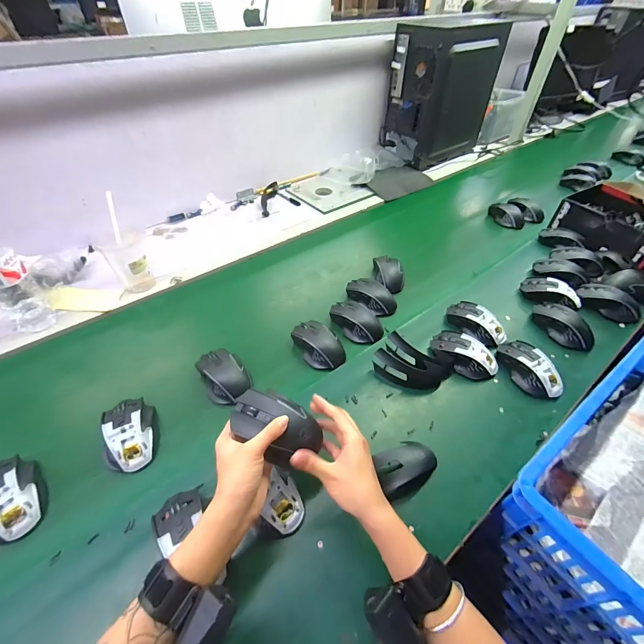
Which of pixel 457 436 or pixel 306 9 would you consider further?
pixel 306 9

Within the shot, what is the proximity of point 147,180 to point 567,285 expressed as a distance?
1017 millimetres

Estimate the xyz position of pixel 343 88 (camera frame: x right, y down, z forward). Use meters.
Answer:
(0.063, -0.699, 1.005)

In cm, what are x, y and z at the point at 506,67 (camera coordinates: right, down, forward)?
(83.4, -114.8, 151.9)

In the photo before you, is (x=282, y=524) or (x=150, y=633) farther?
(x=282, y=524)

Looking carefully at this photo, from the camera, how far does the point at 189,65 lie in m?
0.772

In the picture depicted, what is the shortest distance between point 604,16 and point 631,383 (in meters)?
2.044

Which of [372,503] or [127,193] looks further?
[127,193]

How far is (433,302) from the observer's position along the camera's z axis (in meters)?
0.732

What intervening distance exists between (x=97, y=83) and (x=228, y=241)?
40.3 cm

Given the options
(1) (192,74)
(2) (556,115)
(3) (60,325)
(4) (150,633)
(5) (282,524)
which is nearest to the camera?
(4) (150,633)

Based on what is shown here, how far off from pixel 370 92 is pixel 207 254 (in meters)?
0.758

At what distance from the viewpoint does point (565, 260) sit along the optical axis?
77.8cm

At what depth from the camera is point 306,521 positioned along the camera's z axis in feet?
1.406

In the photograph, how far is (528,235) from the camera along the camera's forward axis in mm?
906

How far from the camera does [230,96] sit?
2.808 ft

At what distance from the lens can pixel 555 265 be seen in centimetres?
76.4

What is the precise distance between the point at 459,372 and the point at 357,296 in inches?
10.00

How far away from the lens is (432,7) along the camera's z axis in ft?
4.577

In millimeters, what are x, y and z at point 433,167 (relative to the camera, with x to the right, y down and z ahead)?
(407, -564, 1228)

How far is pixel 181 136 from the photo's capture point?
85.6 centimetres

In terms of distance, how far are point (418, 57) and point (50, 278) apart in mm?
1152

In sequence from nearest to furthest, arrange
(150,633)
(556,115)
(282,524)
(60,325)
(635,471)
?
1. (150,633)
2. (282,524)
3. (635,471)
4. (60,325)
5. (556,115)
